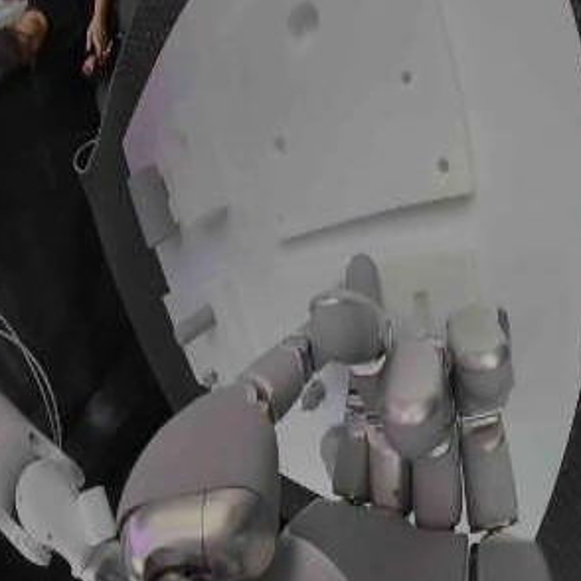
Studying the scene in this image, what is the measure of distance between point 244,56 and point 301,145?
6.5 centimetres

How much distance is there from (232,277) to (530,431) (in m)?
0.218

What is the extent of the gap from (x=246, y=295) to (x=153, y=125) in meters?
0.170

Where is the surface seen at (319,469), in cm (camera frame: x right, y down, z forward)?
(2.6, 14.1, 23.9)

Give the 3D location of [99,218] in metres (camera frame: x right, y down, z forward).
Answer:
(-0.373, -0.125, 0.459)

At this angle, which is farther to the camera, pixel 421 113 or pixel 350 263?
pixel 350 263

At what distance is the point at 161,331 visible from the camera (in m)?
0.407

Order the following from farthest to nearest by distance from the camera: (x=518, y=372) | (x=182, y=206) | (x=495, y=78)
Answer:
(x=182, y=206), (x=518, y=372), (x=495, y=78)

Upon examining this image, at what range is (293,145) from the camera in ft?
0.445

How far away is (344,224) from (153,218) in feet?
0.580

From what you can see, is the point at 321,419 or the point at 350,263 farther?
the point at 321,419

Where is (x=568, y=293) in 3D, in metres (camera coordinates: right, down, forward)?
(0.111, -0.005, 0.072)

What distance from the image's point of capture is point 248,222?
7.16 inches

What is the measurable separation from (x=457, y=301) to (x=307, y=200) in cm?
8.4

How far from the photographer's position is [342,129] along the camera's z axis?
11.5 cm

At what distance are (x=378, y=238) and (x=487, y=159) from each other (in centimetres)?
5.8

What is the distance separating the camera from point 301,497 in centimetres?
30.8

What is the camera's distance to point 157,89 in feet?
0.712

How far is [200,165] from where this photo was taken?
179 millimetres

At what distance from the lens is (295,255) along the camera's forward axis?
6.43 inches

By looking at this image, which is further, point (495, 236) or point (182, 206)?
point (182, 206)

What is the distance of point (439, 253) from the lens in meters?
0.103

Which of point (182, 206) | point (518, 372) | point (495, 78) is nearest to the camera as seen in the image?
point (495, 78)
